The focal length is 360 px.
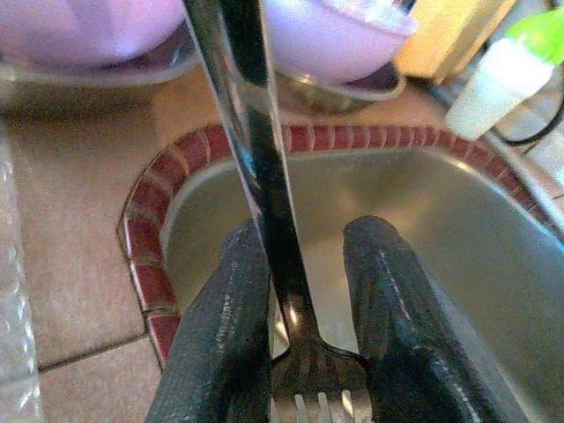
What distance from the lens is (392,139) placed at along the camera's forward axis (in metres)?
0.286

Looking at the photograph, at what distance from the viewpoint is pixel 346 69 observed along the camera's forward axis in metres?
0.237

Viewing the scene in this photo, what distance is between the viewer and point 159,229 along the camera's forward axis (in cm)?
14.0

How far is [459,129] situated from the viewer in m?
0.328

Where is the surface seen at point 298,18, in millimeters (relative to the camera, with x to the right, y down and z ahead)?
(10, -112, 208)

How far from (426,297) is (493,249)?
0.314 meters

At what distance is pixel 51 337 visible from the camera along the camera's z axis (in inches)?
3.76

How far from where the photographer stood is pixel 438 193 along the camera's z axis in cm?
33.7

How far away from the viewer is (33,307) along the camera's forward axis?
99mm

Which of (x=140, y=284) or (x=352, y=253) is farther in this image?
(x=140, y=284)

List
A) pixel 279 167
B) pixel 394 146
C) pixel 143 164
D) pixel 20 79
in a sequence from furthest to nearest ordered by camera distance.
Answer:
pixel 394 146, pixel 143 164, pixel 20 79, pixel 279 167

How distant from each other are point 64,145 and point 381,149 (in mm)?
217

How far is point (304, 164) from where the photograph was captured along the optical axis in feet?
0.774

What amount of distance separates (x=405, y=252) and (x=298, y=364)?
0.039m

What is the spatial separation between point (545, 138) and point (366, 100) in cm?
25.2

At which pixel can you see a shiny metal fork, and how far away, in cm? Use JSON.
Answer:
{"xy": [255, 166], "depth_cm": 6.4}

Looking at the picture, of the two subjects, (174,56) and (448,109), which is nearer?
(174,56)

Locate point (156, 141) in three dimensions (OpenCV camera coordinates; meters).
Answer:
(-0.059, -0.031, 0.165)
